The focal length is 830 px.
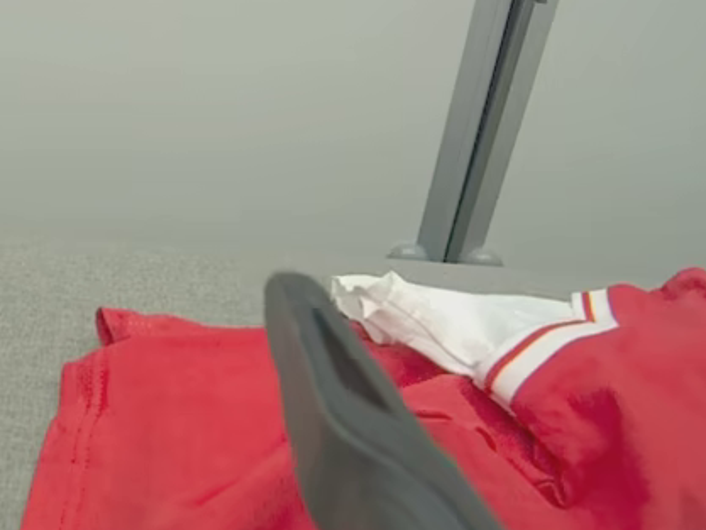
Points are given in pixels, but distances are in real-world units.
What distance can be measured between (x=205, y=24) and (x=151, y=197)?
0.164m

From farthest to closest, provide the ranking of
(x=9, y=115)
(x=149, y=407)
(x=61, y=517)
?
(x=9, y=115) → (x=149, y=407) → (x=61, y=517)

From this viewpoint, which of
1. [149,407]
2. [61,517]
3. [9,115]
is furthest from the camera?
[9,115]

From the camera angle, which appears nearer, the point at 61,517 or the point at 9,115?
the point at 61,517

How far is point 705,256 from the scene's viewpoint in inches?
34.65

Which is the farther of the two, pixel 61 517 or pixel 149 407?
pixel 149 407

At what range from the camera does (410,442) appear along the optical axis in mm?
81

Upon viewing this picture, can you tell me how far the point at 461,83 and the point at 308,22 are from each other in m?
0.145

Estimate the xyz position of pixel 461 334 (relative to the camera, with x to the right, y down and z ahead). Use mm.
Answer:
(40, 27, 345)

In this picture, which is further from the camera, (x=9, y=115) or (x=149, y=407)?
(x=9, y=115)

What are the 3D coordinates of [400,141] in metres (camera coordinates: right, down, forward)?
(0.039, -0.109, 0.773)

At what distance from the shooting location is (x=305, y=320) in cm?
9.7

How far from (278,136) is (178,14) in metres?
0.139

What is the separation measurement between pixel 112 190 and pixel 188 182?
0.232ft

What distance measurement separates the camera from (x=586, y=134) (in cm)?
80.4

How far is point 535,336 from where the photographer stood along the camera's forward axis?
341 mm

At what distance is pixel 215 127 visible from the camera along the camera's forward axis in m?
0.732

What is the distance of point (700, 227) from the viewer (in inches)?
34.16

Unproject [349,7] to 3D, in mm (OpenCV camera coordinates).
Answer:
(-3, -212, 708)

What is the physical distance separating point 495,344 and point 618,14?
50.4cm

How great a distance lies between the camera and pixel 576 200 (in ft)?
2.737

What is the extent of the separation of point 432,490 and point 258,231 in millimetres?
717

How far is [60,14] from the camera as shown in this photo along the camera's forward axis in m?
0.659
